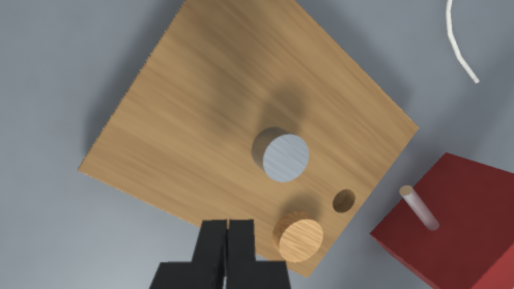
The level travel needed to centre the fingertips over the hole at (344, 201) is 10.0 centimetres.
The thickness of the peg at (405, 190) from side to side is 0.9 centimetres.
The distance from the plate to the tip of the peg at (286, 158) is 2.0 centimetres.
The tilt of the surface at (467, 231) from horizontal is 90 deg.
